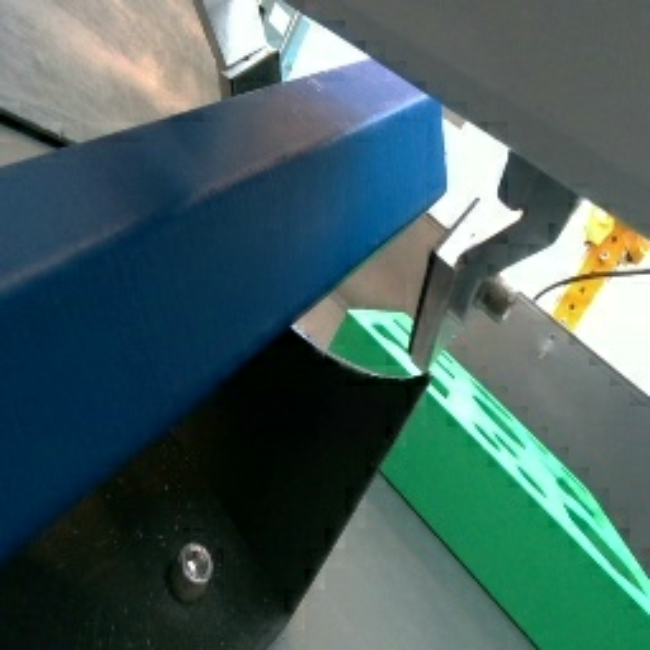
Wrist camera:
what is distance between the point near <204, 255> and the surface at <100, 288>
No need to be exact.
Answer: Approximately 2 centimetres
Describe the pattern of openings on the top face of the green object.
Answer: Rows of cut-out holes
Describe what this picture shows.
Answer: A close-up view shows a large blue bar, a black curved-edge part with a bolt, and a green block with cut-outs on a grey surface.
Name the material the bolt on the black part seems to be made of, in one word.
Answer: Metal
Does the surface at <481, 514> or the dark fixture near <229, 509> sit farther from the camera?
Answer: The surface at <481, 514>
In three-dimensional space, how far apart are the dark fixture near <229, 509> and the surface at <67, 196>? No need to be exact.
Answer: Approximately 9 centimetres
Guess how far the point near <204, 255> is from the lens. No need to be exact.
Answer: Approximately 7 centimetres
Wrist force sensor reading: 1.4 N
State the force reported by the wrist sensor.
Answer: 1.4 N
